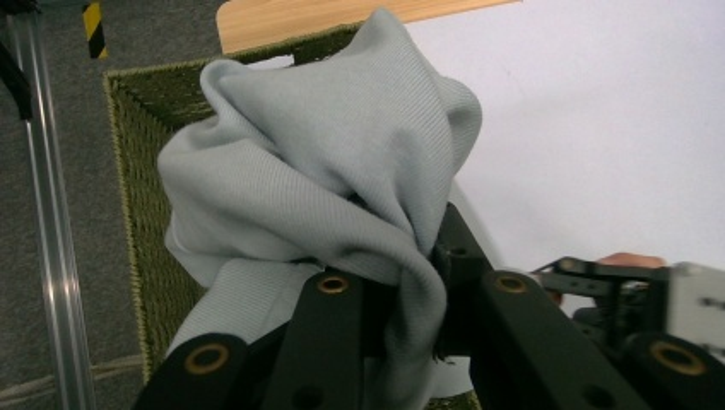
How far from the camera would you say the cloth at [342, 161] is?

7.9 centimetres

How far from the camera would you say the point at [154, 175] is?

37.9 centimetres

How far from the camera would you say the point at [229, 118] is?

8.7 centimetres

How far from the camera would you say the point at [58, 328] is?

102.8 centimetres

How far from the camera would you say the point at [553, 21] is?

48.7 centimetres

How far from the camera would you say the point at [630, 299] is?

23.2 centimetres

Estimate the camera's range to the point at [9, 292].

105.3 centimetres

